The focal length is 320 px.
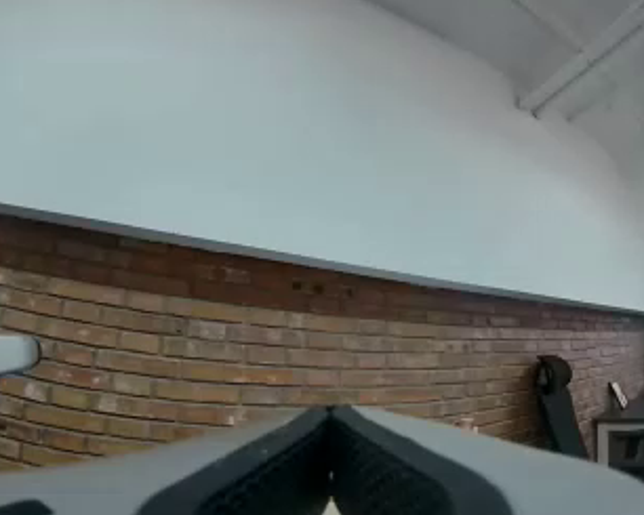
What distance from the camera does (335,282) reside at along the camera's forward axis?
108.6 cm

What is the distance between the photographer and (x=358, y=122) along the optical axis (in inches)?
46.62

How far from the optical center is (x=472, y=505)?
0.166 ft

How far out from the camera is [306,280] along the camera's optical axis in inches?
41.27

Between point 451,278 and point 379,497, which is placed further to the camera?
point 451,278

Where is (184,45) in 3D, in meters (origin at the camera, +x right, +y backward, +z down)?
(-0.521, -1.002, -0.792)

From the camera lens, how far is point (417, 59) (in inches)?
60.77

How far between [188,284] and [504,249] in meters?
1.269

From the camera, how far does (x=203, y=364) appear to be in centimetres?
84.6

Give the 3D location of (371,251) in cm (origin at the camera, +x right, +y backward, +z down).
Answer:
(15.9, -100.8, -2.0)

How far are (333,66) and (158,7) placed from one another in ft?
2.576

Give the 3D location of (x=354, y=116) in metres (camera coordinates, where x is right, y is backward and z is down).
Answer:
(0.128, -1.188, -0.560)

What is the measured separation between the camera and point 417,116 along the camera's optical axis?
134.9cm

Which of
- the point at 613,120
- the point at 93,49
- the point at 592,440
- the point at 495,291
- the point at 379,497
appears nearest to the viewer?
the point at 379,497

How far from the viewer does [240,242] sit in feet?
2.814

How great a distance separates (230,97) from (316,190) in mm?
448

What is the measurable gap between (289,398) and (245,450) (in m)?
0.906

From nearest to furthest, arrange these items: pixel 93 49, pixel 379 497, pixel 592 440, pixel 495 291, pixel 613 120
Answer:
1. pixel 379 497
2. pixel 93 49
3. pixel 495 291
4. pixel 592 440
5. pixel 613 120

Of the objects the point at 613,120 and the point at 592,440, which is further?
the point at 613,120

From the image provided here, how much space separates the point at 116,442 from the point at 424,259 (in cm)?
109.6

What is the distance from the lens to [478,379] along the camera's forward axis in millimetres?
1186

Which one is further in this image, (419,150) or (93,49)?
(419,150)

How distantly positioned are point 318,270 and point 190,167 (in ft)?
1.728
